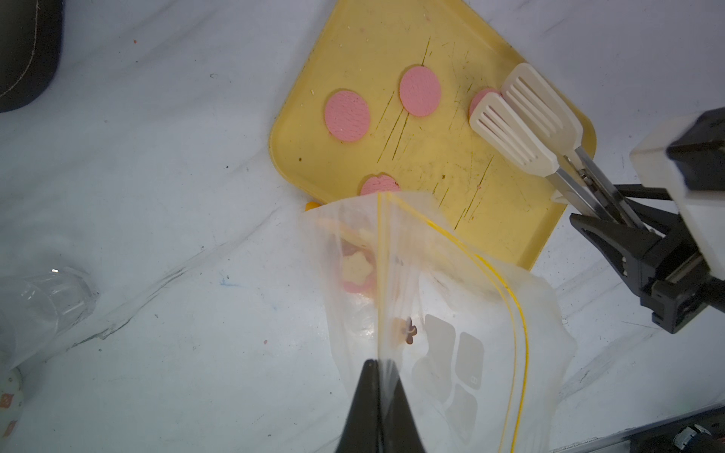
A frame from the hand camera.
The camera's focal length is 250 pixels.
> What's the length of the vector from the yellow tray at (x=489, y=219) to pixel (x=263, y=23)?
Approx. 11.1 in.
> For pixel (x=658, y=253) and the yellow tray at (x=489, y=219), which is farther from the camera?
The yellow tray at (x=489, y=219).
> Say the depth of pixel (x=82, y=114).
Approx. 7.9 in.
